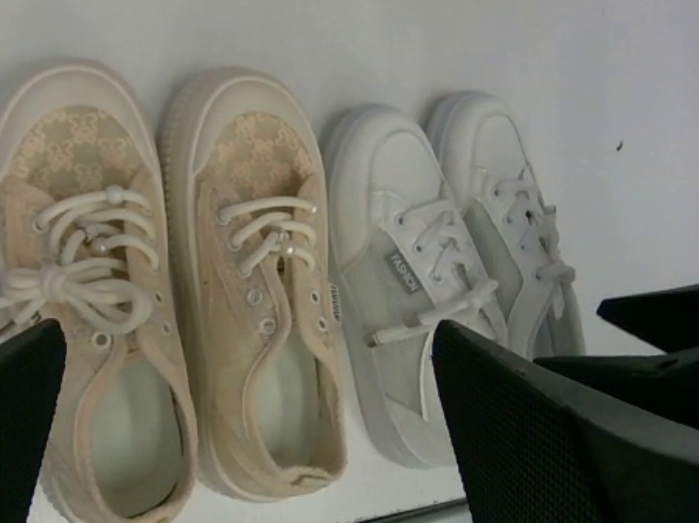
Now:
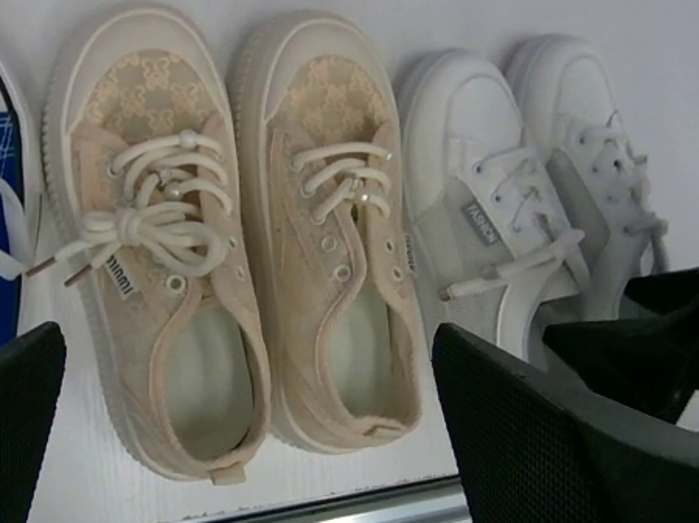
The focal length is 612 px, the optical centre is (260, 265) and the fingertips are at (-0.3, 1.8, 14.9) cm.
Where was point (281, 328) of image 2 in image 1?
[209, 380]
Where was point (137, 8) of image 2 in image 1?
[65, 64]
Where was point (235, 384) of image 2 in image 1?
[161, 439]
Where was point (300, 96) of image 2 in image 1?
[228, 151]
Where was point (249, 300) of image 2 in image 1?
[175, 354]
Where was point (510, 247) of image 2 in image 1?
[431, 295]
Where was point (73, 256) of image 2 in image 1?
out of view
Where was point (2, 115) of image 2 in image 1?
out of view
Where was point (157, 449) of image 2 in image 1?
[82, 507]
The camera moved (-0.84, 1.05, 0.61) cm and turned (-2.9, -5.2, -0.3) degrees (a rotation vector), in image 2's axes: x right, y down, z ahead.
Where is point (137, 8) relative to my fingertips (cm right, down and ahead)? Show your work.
In image 1: (65, 64)
Lens distortion: small
Without the rotation = (65, 64) rotated by (2.9, 5.2, 0.3) degrees = (123, 34)
Shift in y = 34 − 8 = 26 px
Pixels from centre = 34 − 265 = -231 px
Depth = (focal length × move down − pixels from centre × move ahead) / shift = (612 × 1.05 − (-231) × 0.61) / 26 = (642.6 − (-140.91)) / 26 = 783.51 / 26 = 30.1 cm
Right of the camera = (x − centre x) × depth / focal length = (137 − 260) × 30.1 / 612 = -6.0 cm
Down from the camera = (y − centre y) × depth / focal length = (8 − 265) × 30.1 / 612 = -12.6 cm
Offset = (right, down, depth) − fingertips = (-6.0, -12.6, 30.1) − (-0.3, 1.8, 14.9) = (-5.7, -14.4, 15.2) cm
Is that point where the fingertips would close? no
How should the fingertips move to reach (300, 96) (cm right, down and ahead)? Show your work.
In image 1: (228, 151)
Lens distortion: small
Without the rotation = (228, 151) rotated by (2.9, 5.2, 0.3) degrees = (284, 119)
Shift in y = 119 − 96 = 23 px
Pixels from centre = 119 − 265 = -146 px
Depth = (focal length × move down − pixels from centre × move ahead) / shift = (612 × 1.05 − (-146) × 0.61) / 23 = (642.6 − (-89.06)) / 23 = 731.66 / 23 = 31.8 cm
Right of the camera = (x − centre x) × depth / focal length = (300 − 260) × 31.8 / 612 = 2.1 cm
Down from the camera = (y − centre y) × depth / focal length = (96 − 265) × 31.8 / 612 = -8.8 cm
Offset = (right, down, depth) − fingertips = (2.1, -8.8, 31.8) − (-0.3, 1.8, 14.9) = (2.4, -10.6, 16.9) cm
Is that point where the fingertips would close? no
